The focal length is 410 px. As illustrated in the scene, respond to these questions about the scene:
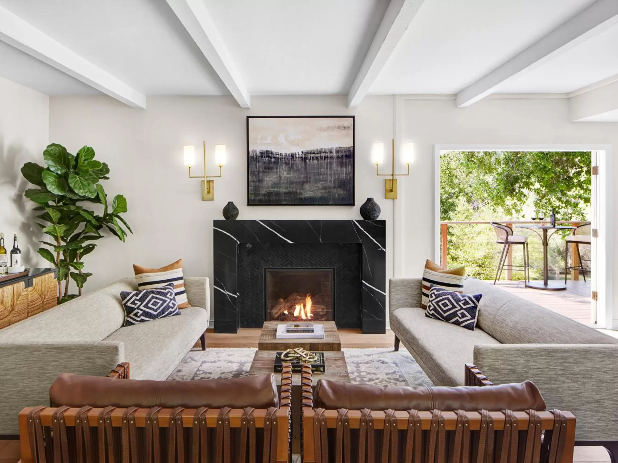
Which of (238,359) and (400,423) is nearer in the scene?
(400,423)

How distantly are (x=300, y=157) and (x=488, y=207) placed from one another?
19.2 feet

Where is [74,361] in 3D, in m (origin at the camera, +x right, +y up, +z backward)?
(-1.11, -0.61, -1.92)

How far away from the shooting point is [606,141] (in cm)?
431

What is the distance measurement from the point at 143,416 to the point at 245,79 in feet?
10.2

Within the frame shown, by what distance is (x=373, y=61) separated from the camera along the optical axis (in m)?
2.82

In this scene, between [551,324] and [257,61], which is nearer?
[551,324]

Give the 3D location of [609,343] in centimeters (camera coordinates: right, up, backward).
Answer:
(143, -54, -200)

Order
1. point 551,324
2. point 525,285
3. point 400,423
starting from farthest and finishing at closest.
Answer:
point 525,285 > point 551,324 > point 400,423

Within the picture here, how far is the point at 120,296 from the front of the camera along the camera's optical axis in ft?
10.8

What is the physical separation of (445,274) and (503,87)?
6.26 feet

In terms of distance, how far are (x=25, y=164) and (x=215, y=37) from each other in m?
2.30

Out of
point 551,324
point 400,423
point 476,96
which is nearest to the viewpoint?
point 400,423

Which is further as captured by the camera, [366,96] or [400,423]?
[366,96]

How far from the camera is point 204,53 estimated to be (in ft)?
8.79

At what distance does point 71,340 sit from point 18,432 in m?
0.53

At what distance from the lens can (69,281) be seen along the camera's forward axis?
14.1 feet

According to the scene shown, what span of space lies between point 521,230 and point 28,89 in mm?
6929

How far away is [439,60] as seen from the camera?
322 centimetres

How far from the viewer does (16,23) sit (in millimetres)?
2367

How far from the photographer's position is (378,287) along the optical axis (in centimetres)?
423

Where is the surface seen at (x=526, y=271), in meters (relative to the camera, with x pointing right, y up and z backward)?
(3.41, -0.63, -6.55)

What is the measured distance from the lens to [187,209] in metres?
4.27
